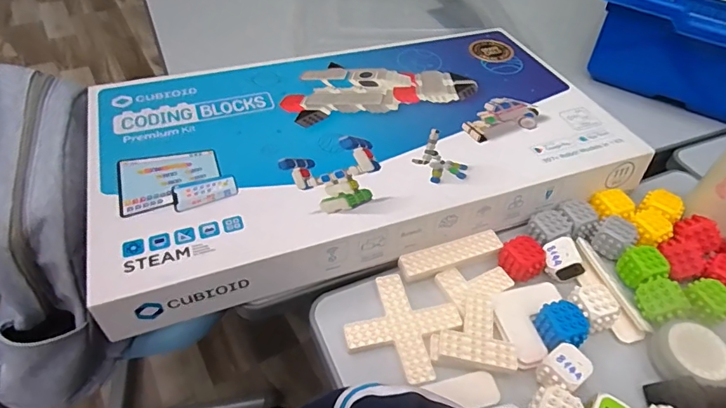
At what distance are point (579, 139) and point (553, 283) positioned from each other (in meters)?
0.168

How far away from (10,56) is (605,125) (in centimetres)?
204.1

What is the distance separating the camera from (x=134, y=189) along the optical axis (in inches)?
17.02

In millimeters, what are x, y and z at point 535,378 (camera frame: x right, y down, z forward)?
(140, 143, 383)

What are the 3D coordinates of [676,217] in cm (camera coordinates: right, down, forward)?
(32.3, 1.4, 48.4)

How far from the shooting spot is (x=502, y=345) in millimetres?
390

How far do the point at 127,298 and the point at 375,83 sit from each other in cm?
36.2

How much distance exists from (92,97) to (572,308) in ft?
1.731

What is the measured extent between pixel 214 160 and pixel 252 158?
3.8cm

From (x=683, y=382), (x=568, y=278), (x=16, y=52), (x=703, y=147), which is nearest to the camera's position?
(x=683, y=382)

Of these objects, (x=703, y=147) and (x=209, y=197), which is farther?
(x=703, y=147)

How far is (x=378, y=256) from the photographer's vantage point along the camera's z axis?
0.437 metres

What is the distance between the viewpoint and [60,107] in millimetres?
488

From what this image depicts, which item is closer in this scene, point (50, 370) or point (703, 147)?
point (50, 370)

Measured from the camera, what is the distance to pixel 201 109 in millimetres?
512

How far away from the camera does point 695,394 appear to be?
364 millimetres

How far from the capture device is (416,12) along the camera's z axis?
2.672 ft

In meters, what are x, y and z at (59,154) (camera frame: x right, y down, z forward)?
(-0.293, -0.048, 0.454)

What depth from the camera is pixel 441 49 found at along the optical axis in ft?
2.082

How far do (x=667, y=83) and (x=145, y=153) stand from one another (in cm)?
69.5

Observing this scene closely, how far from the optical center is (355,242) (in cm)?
41.2

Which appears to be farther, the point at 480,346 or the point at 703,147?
the point at 703,147

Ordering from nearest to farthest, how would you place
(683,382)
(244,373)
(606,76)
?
(683,382), (606,76), (244,373)
